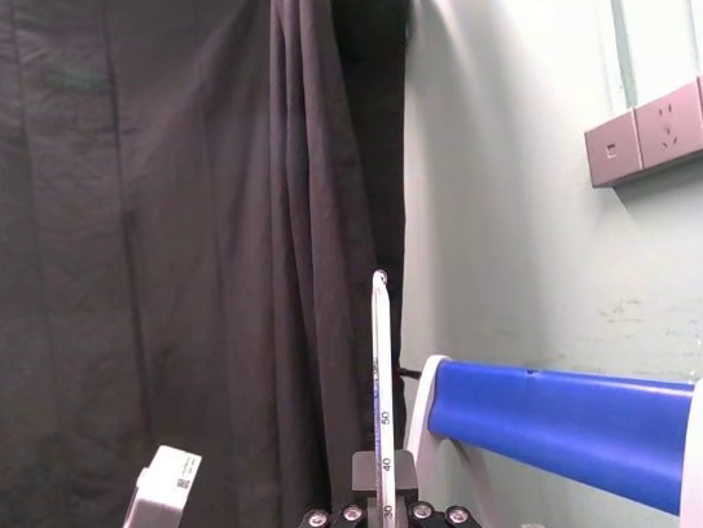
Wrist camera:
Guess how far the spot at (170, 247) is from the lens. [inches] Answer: Depth: 44.2 in.
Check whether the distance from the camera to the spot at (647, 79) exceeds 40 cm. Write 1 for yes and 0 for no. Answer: 1
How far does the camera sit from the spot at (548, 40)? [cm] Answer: I'd estimate 87.6 cm.
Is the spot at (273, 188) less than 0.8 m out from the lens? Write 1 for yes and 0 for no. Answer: 0
